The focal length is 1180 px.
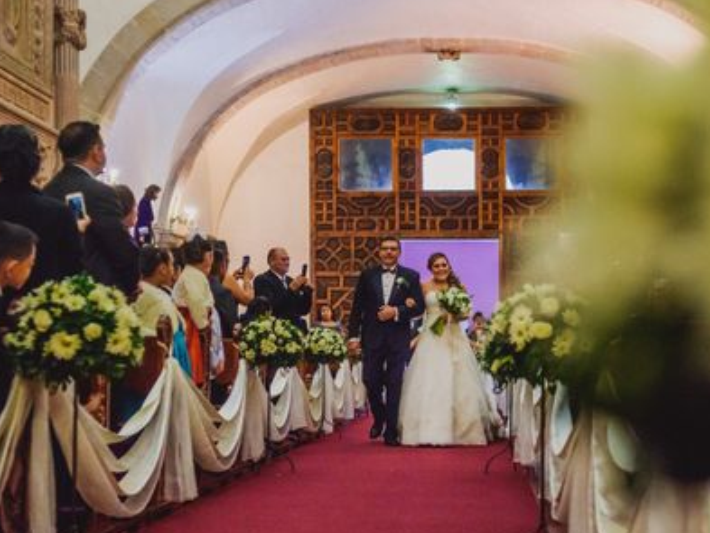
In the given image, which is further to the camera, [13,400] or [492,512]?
[492,512]

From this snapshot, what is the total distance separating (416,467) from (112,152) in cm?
840

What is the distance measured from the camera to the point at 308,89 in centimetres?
1955

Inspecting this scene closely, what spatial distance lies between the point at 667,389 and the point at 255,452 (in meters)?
7.18

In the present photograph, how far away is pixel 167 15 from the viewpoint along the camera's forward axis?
13.3 meters

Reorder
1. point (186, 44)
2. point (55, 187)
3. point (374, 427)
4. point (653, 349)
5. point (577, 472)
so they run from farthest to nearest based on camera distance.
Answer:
point (186, 44)
point (374, 427)
point (55, 187)
point (577, 472)
point (653, 349)

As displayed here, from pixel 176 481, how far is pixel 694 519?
5312mm

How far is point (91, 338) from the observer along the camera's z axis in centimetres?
384

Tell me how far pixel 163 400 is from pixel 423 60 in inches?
545

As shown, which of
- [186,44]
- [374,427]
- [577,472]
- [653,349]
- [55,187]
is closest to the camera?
[653,349]

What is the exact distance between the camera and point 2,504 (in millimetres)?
3925

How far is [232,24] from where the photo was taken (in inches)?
595

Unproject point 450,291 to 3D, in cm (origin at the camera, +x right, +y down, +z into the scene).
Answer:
(76, 20, 933)

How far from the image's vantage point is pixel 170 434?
556 cm

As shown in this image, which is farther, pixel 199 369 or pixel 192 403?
pixel 199 369

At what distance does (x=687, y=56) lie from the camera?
1.37 feet

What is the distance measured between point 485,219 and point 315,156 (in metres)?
3.13

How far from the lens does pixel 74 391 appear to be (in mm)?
4023

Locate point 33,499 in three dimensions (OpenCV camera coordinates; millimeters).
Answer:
(-1081, 786, 4030)

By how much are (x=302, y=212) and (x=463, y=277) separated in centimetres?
300

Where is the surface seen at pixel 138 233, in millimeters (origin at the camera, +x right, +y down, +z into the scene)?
(-2529, -376, 14045)

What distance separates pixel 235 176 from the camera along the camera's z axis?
20507mm
